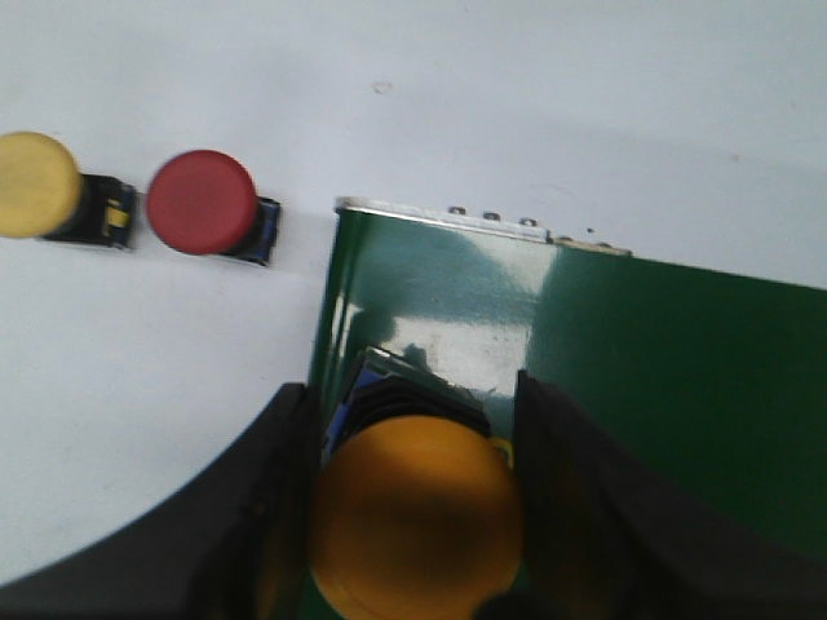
Would pushing the red button at x=202, y=200 toward the yellow button at x=41, y=184 send it rightward in this image?
1: no
2: yes
1
From the camera's view, would pushing the yellow button at x=41, y=184 on its left side make it slide toward the red button at x=202, y=200?
1: yes
2: no
1
